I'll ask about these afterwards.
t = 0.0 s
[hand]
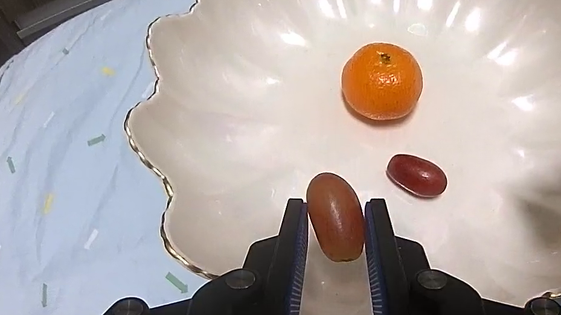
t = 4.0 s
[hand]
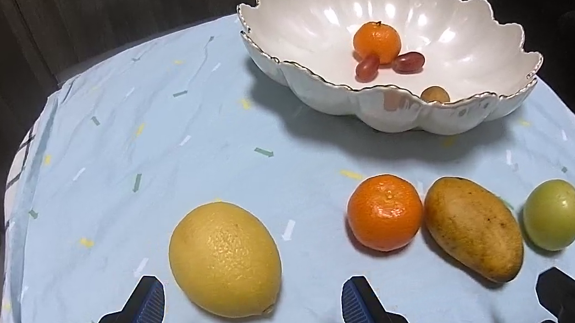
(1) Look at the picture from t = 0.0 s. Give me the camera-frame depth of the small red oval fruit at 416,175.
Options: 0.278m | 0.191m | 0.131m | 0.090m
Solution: 0.191m
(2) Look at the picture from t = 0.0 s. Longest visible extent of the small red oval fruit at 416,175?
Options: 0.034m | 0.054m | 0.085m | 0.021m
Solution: 0.034m
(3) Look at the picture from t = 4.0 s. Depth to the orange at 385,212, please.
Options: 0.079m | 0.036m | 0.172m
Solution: 0.172m
